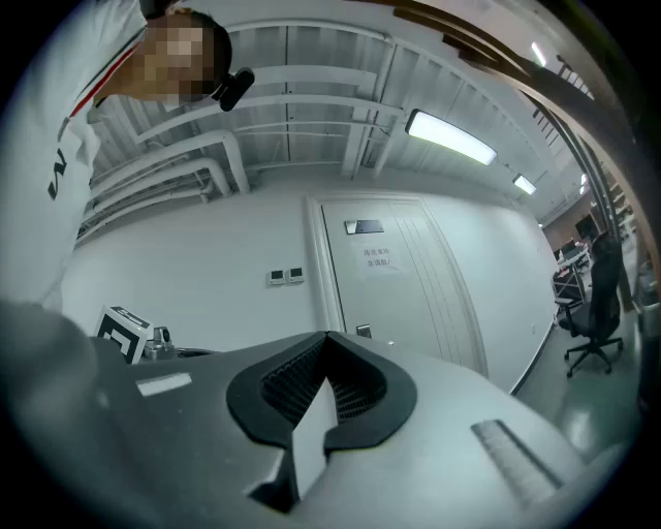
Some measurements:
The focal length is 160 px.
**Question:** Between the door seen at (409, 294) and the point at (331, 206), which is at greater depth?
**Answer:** The point at (331, 206).

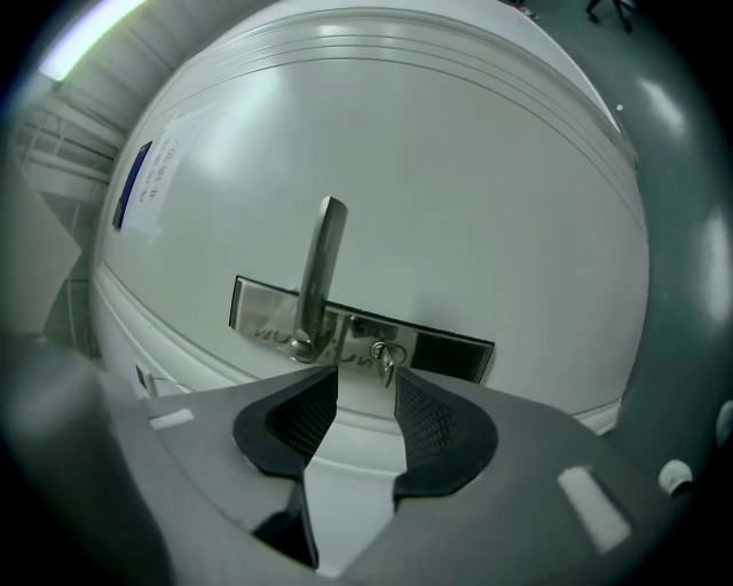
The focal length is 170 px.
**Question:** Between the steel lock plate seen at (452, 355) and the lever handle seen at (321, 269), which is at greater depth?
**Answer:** The steel lock plate.

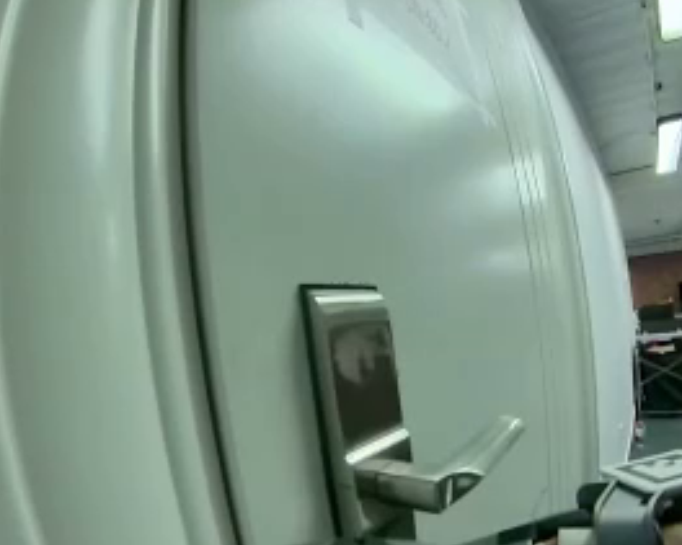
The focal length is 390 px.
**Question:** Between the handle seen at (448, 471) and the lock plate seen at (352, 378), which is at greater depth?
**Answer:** The lock plate.

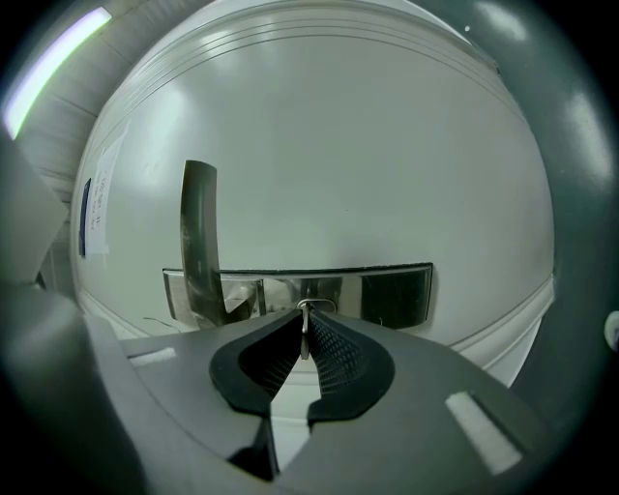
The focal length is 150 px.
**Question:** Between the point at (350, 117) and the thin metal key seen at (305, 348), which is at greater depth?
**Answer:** The point at (350, 117).

